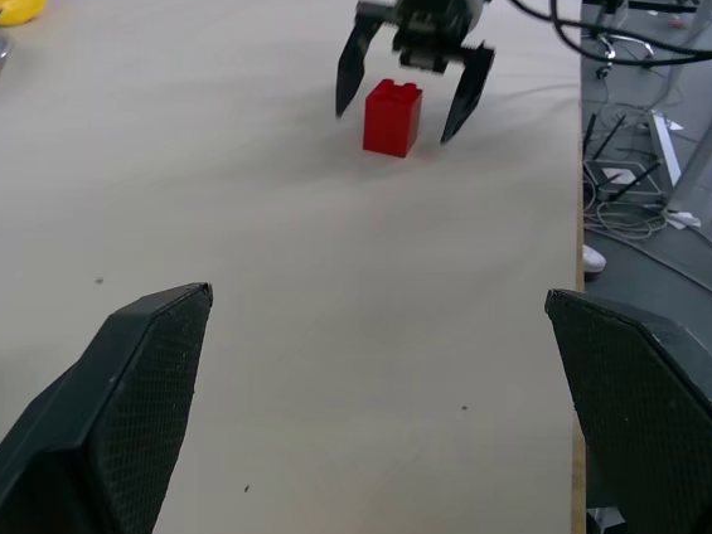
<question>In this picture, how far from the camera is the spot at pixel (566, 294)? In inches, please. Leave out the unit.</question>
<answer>4.0</answer>
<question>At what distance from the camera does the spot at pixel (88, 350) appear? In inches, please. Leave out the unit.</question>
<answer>2.7</answer>
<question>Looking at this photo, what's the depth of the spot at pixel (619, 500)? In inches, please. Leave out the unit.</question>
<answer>3.0</answer>
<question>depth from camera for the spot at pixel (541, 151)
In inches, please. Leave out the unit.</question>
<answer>13.4</answer>
